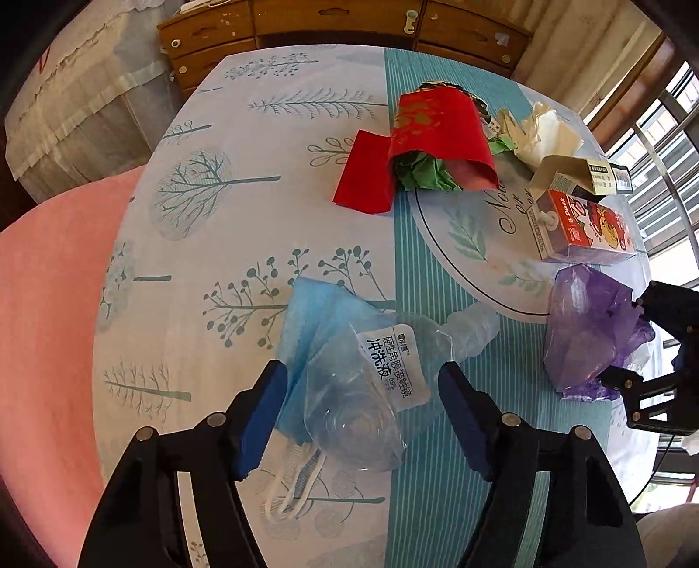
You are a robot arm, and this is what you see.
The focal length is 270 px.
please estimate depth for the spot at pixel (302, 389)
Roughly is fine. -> 5 in.
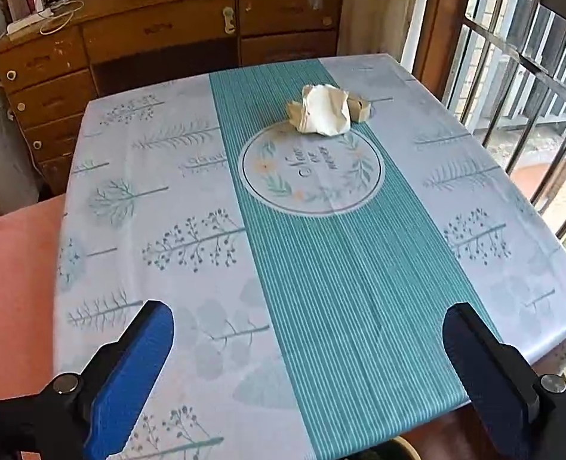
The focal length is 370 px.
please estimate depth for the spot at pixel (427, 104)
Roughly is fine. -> 24 in.
